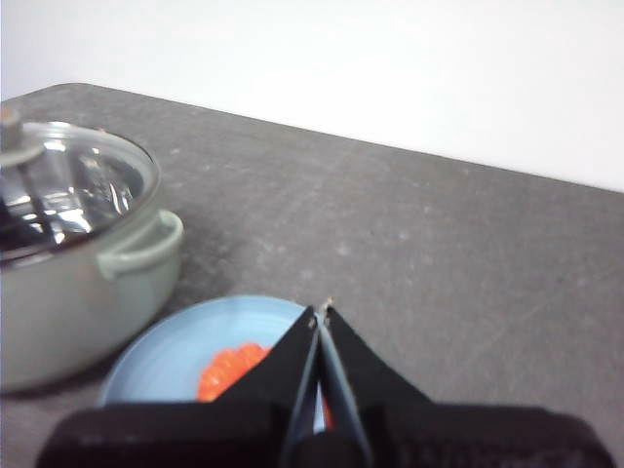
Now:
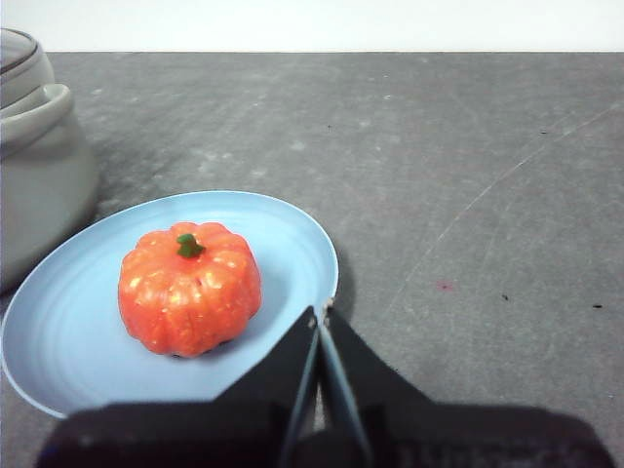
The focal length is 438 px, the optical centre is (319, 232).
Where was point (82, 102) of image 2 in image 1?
[161, 163]
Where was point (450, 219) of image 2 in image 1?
[464, 360]
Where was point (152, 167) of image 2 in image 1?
[218, 250]
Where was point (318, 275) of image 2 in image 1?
hidden
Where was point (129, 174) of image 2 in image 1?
[199, 253]
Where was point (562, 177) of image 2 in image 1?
[566, 334]
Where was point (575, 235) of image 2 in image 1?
[566, 399]
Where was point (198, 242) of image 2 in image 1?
hidden
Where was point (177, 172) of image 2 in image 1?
[239, 259]
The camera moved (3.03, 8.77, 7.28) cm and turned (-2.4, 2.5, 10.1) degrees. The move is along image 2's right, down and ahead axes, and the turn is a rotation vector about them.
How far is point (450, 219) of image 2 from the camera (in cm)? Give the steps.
In image 1: (464, 360)
Lens distortion: small
Corrected for the turn = (464, 360) rotated by (2.4, -2.5, -10.1) degrees = (460, 314)
Parallax in y = 314 - 219 = 95 px
Pixels from centre = 314 - 232 = 82 px
Depth = (focal length × move down - pixels from centre × move ahead) / parallax = (438 × 8.77 - 82 × 7.28) / 95 = (3841.26 - 596.96) / 95 = 3244.3 / 95 = 34.2 cm
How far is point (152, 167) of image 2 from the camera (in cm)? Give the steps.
In image 1: (218, 250)
Lens distortion: small
Corrected for the turn = (218, 250) rotated by (2.4, -2.5, -10.1) degrees = (201, 251)
Parallax in y = 251 - 167 = 84 px
Pixels from centre = 251 - 232 = 19 px
Depth = (focal length × move down - pixels from centre × move ahead) / parallax = (438 × 8.77 - 19 × 7.28) / 84 = (3841.26 - 138.32) / 84 = 3702.94 / 84 = 44.1 cm
